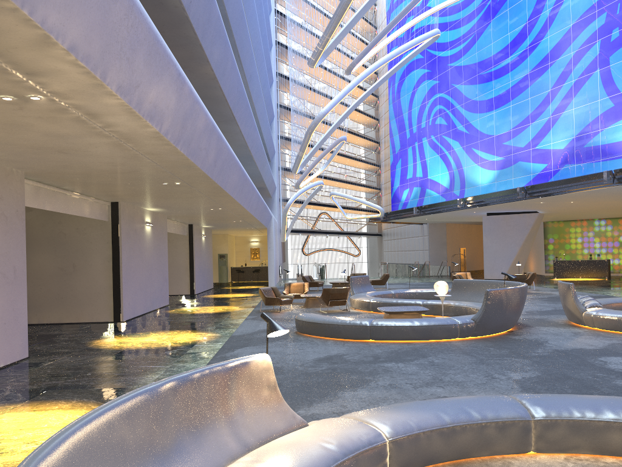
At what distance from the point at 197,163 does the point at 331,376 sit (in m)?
4.64

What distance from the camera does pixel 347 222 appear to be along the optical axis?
53797mm

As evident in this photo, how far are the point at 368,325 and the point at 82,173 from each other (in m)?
6.31

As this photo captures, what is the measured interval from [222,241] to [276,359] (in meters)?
30.2

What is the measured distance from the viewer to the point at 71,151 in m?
8.31

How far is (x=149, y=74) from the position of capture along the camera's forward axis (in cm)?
608

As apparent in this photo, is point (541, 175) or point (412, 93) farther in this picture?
point (412, 93)

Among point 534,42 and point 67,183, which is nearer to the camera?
point 67,183

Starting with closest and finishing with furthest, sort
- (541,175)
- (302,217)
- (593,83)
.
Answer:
(593,83) < (541,175) < (302,217)

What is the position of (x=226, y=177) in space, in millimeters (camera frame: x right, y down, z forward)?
(-2052, -1805, 13133)

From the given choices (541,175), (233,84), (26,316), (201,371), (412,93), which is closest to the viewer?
(201,371)

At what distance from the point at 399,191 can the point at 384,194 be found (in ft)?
61.5

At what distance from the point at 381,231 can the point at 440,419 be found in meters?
60.1

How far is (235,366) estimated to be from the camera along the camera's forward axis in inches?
156

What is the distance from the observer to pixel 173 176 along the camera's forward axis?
11094 millimetres

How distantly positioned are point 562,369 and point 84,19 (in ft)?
24.4

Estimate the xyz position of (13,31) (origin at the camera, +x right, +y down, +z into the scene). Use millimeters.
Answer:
(-2188, -1617, 3961)

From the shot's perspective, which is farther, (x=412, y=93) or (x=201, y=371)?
(x=412, y=93)

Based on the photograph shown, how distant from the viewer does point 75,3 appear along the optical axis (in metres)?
4.17

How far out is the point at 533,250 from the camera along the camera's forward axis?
39.5 metres

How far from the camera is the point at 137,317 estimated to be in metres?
16.7

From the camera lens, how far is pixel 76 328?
46.5 feet

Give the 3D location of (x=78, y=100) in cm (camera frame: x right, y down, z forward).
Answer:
(-245, -160, 567)
